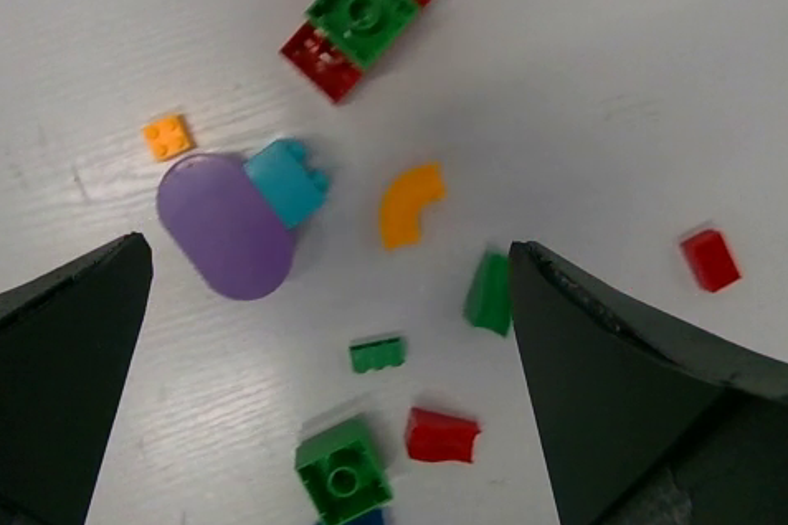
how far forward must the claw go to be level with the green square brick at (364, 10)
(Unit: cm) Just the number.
12.7
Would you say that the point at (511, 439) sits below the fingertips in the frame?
yes
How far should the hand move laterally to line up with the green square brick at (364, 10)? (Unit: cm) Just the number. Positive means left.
-0.9
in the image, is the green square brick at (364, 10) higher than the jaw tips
yes
